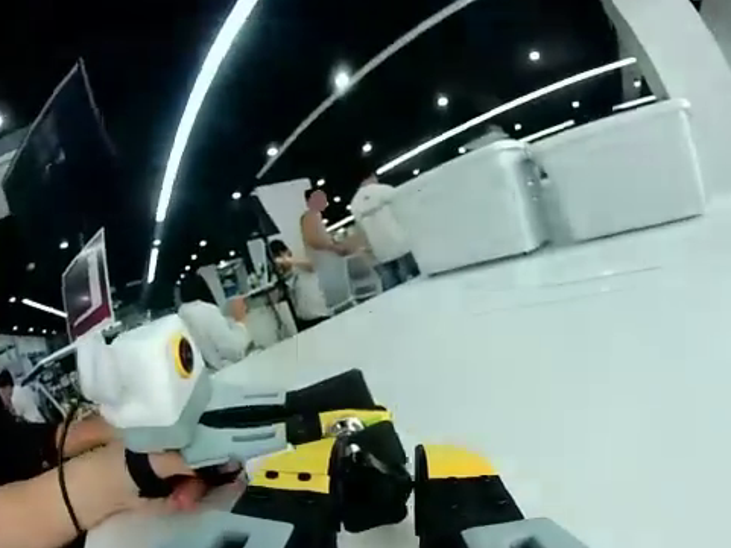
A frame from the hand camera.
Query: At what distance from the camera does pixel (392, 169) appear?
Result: 4.88 m
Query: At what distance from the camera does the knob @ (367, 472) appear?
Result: 0.10 m
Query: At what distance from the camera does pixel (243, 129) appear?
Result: 3.38 m
